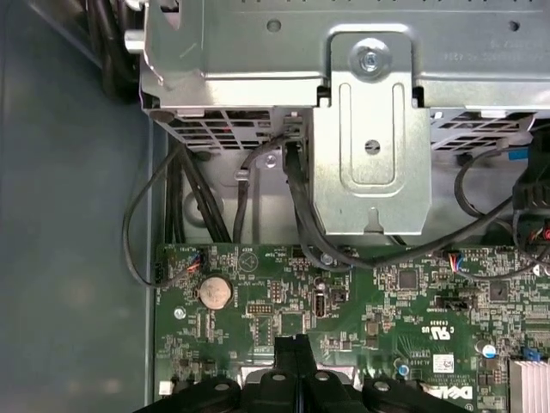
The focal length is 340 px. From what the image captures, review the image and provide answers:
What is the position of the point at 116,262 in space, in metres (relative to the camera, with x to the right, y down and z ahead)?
(-0.080, 0.027, 0.174)

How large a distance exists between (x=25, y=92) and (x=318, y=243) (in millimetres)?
125

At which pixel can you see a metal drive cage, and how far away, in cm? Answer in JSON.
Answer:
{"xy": [369, 129], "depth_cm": 13.9}

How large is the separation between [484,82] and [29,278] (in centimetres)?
18.8

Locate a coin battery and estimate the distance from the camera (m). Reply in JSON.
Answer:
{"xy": [216, 292], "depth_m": 0.213}

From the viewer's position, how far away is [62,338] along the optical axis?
130 millimetres

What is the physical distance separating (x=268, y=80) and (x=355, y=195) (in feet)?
0.197

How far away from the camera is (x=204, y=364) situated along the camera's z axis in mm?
217

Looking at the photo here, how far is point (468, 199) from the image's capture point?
233mm

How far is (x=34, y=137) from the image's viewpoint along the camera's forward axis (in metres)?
0.115

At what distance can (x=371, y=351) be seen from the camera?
21.6 cm

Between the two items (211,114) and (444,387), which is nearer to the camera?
(211,114)

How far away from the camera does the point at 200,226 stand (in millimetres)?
237

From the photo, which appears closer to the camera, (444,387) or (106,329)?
(106,329)

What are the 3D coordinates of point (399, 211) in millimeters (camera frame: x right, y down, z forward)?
(51, 0, 138)

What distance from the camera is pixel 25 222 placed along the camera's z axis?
11.0 centimetres

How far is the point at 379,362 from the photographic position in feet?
0.706

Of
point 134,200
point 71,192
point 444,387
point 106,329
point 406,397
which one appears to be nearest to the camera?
point 406,397

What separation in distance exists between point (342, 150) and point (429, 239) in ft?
0.421
